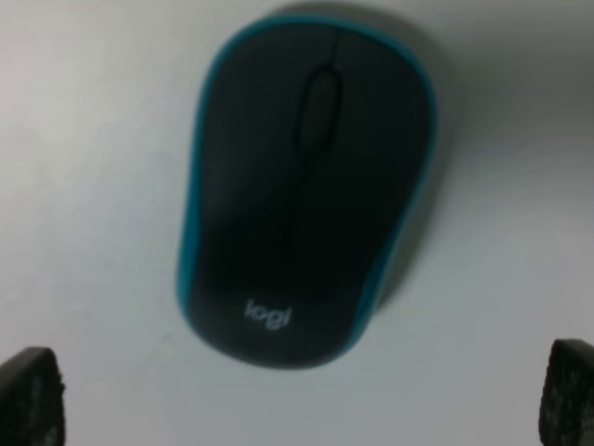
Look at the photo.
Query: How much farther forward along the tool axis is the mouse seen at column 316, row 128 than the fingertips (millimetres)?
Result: 45
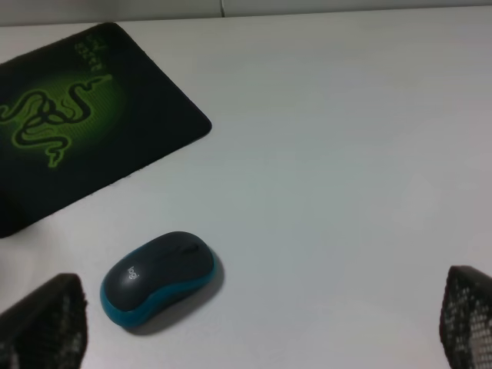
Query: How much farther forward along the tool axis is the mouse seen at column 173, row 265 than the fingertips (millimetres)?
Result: 227
